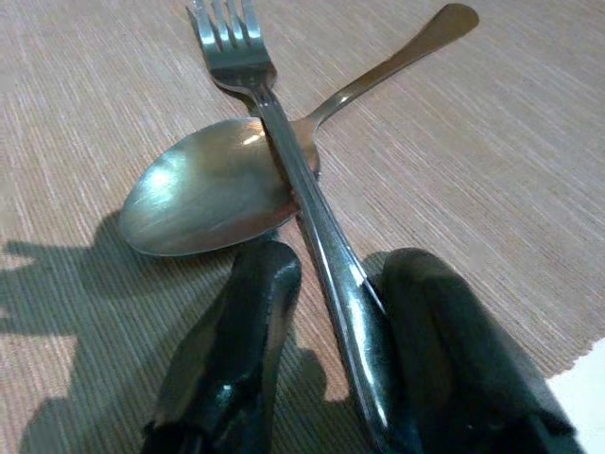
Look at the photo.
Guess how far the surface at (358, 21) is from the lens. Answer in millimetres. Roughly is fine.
Maybe 178 mm.
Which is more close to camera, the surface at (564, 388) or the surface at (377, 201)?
The surface at (564, 388), by the look of it.
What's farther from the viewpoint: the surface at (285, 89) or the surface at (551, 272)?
Probably the surface at (285, 89).
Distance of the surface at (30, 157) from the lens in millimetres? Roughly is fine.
125 mm or so.
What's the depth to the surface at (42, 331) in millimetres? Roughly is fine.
I'd estimate 96 mm.
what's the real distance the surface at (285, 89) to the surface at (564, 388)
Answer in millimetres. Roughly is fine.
About 130 mm.
